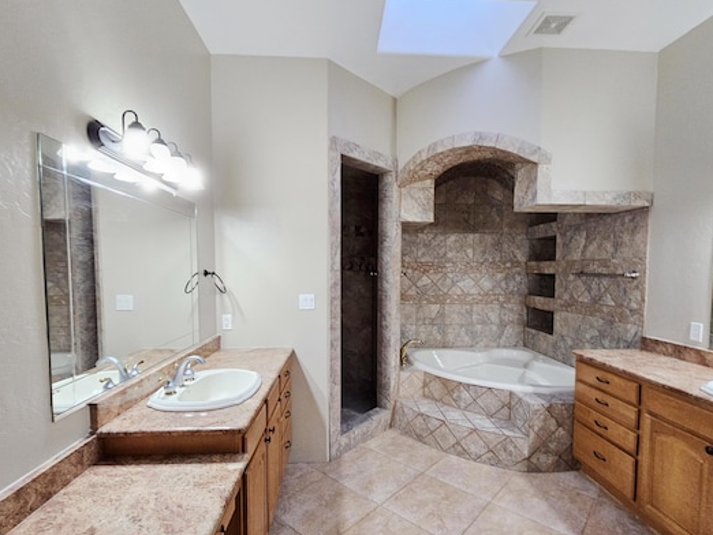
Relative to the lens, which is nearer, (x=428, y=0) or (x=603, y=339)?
(x=428, y=0)

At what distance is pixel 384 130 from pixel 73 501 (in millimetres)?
2894

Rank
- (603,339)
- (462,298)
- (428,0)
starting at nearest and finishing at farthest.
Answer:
(428,0), (603,339), (462,298)

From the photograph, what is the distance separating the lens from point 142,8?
164cm

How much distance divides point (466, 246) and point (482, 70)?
6.18 feet

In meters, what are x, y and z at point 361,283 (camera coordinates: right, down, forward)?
(0.06, 0.20, 3.97)

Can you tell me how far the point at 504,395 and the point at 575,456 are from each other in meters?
0.58

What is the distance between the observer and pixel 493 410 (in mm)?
2634

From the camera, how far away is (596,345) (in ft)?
9.49

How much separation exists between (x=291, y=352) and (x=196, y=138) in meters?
1.52

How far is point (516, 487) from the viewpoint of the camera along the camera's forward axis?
2154 millimetres

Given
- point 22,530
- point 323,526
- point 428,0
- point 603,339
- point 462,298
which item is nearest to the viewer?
point 22,530

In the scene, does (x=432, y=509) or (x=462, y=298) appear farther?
(x=462, y=298)

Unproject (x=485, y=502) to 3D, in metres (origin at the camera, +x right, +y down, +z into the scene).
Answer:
(0.79, 1.45, 2.01)

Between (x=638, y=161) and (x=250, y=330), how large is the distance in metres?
3.00

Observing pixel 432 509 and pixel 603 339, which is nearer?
pixel 432 509

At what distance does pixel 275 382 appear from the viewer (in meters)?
1.81

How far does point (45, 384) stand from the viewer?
0.99 meters

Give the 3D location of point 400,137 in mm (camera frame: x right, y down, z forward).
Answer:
(379, -1098, 2995)

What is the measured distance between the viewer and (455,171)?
13.2ft

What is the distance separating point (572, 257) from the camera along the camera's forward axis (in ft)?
10.6

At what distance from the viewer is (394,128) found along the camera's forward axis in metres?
3.02

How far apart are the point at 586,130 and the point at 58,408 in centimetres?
322
